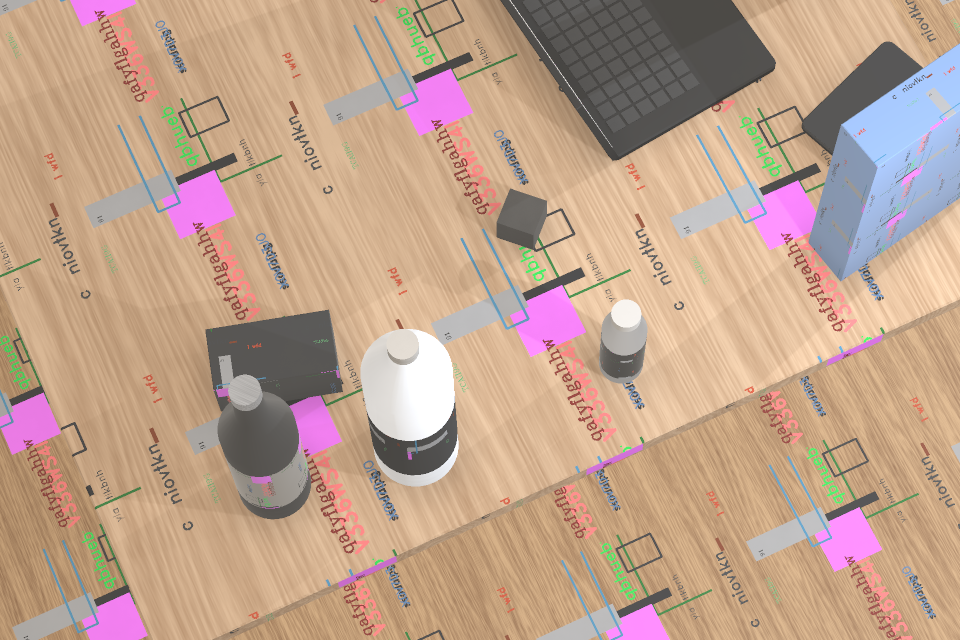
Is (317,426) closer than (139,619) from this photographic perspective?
Yes

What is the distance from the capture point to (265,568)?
2.58 meters

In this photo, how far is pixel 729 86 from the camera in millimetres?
2748

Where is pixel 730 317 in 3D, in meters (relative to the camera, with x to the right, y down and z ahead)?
(0.264, -0.003, 2.668)

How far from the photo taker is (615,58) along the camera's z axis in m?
2.76

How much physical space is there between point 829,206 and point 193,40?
73.2 centimetres

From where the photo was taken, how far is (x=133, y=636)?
3236 millimetres

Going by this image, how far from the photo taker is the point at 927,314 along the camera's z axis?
2.67 m

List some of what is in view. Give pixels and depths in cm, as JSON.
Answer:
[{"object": "bottle", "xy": [410, 406], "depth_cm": 238.3}, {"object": "box", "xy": [277, 356], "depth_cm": 258.6}]

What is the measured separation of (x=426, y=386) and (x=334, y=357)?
0.766ft

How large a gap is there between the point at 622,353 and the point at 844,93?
422 millimetres

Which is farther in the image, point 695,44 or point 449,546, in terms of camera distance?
point 449,546

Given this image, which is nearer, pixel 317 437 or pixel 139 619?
pixel 317 437

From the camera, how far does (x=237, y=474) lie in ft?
8.13

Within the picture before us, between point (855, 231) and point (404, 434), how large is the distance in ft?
1.66

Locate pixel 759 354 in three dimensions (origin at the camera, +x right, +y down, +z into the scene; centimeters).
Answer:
(29.3, 3.6, 265.3)

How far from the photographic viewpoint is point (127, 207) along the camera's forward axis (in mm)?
2723

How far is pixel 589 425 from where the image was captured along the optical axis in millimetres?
2629
